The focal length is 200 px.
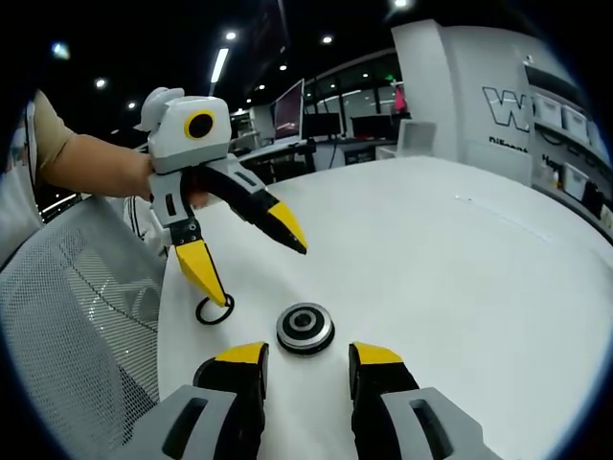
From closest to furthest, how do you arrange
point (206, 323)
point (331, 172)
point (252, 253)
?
point (206, 323) < point (252, 253) < point (331, 172)

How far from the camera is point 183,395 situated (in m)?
0.044

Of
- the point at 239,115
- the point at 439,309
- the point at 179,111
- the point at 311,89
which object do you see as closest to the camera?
the point at 179,111

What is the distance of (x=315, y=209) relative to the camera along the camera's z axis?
0.379 metres

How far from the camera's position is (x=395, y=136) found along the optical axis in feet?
6.602

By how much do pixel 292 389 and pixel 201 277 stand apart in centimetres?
9.7

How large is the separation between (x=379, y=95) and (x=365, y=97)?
0.333m

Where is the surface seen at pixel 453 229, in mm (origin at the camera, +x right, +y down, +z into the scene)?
(222, -21, 253)

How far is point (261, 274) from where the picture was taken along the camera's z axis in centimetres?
23.0

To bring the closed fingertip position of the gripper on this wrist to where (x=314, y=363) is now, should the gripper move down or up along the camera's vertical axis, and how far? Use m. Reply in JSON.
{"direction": "down", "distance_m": 0.026}

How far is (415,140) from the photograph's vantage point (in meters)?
1.455

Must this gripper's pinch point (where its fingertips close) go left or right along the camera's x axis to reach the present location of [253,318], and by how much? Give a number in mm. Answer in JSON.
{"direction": "left", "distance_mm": 56}

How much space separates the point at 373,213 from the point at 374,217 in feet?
0.055

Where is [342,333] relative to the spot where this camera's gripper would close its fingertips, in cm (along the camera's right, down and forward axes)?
(2.3, 1.0, 2.4)

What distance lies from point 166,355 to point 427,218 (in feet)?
1.309

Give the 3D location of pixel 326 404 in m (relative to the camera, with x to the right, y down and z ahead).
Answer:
(0.011, 0.104, 0.100)

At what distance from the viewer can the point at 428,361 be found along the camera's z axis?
110mm

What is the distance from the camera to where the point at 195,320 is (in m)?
0.175

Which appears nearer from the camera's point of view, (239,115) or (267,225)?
(267,225)

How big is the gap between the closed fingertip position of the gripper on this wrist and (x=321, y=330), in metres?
0.011

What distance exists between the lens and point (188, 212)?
134 mm

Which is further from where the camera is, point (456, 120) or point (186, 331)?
point (456, 120)

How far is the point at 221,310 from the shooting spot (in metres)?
0.186

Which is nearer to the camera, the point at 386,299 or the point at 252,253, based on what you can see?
the point at 386,299

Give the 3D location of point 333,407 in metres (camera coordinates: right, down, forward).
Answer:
(0.016, 0.105, 0.097)

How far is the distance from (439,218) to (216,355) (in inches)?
14.20

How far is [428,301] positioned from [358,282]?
0.074 meters
